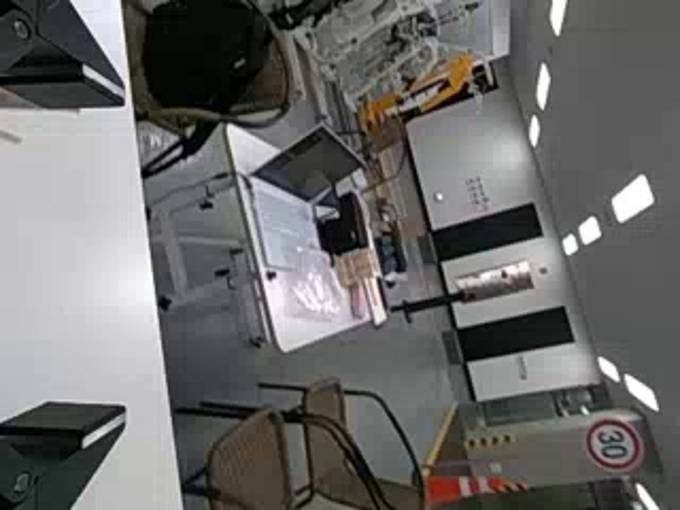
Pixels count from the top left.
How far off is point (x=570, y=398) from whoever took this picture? 9.374 m
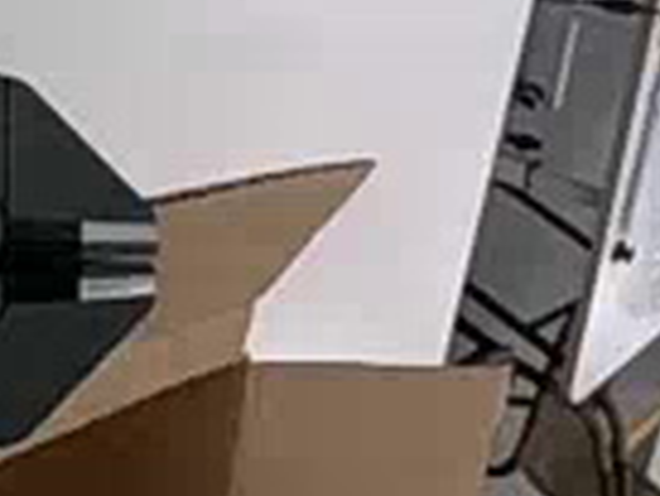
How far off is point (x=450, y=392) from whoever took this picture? 0.295 m
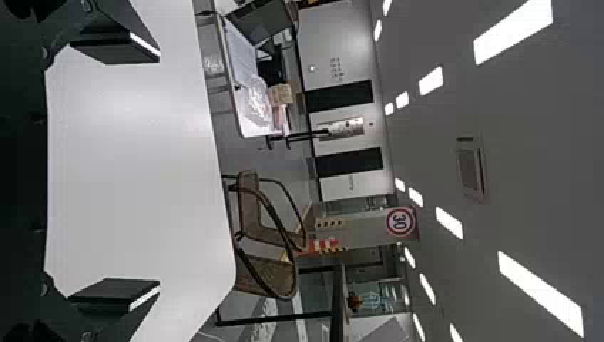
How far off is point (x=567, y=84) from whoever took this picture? 2.205 m
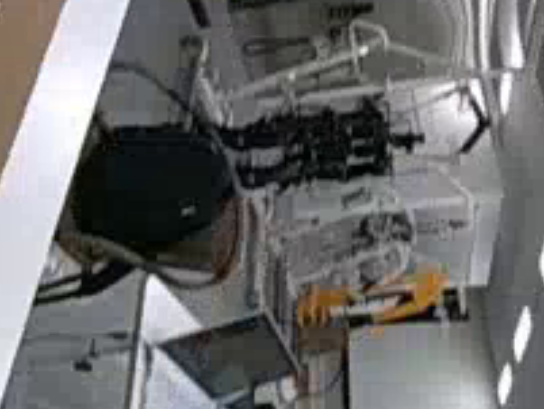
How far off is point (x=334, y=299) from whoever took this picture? 6.801 m
